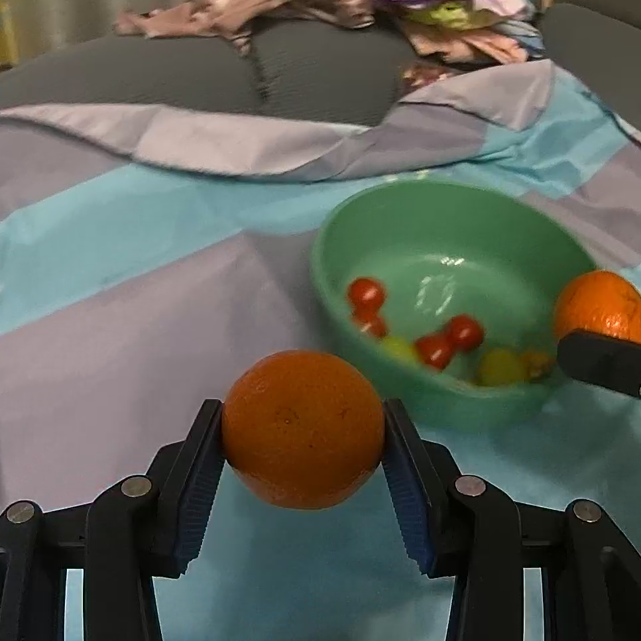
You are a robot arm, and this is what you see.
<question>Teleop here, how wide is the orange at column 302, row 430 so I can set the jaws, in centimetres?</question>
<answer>Approx. 4.3 centimetres.</answer>
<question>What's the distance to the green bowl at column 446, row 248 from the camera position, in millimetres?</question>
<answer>Approx. 337 millimetres.</answer>
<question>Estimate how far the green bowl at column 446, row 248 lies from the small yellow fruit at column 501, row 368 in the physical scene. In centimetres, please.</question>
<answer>Approx. 13.6 centimetres.</answer>
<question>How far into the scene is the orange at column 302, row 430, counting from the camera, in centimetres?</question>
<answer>Approx. 9.4 centimetres.</answer>
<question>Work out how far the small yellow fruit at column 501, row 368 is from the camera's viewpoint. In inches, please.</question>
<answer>Approx. 9.2 inches.</answer>
